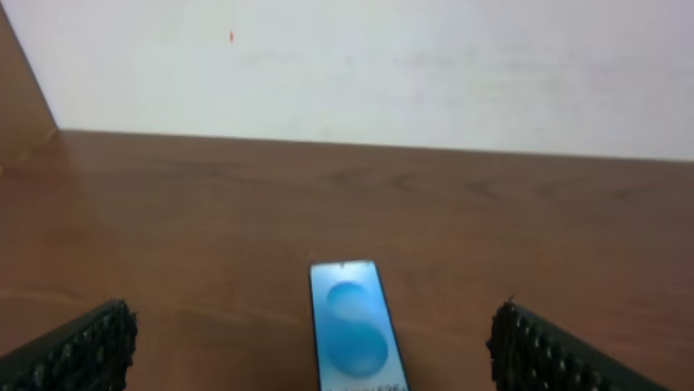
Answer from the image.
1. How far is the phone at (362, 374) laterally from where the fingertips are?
Probably 40mm to the right.
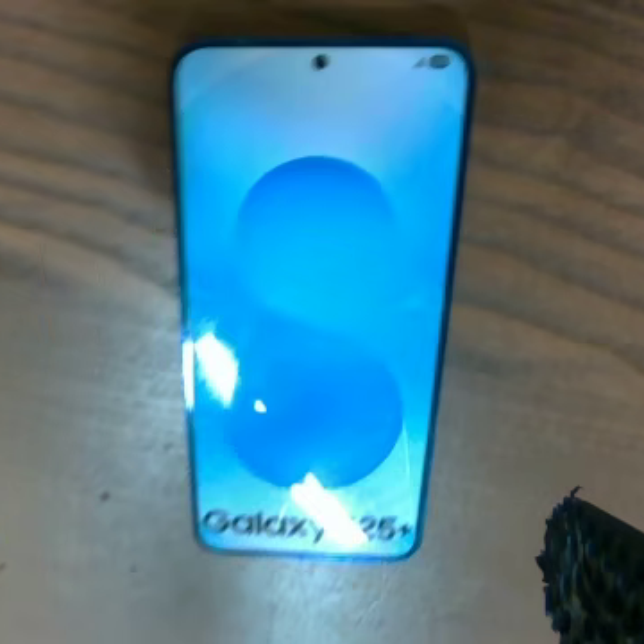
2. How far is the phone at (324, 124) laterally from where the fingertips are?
Probably 14mm to the right.
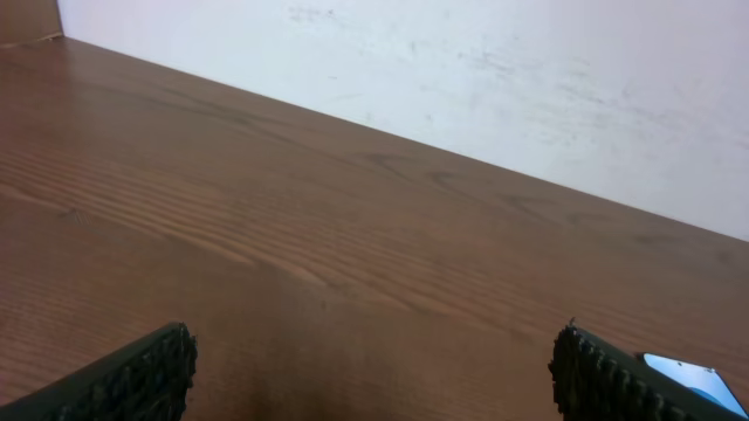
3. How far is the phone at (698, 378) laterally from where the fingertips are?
Probably 277mm to the right.
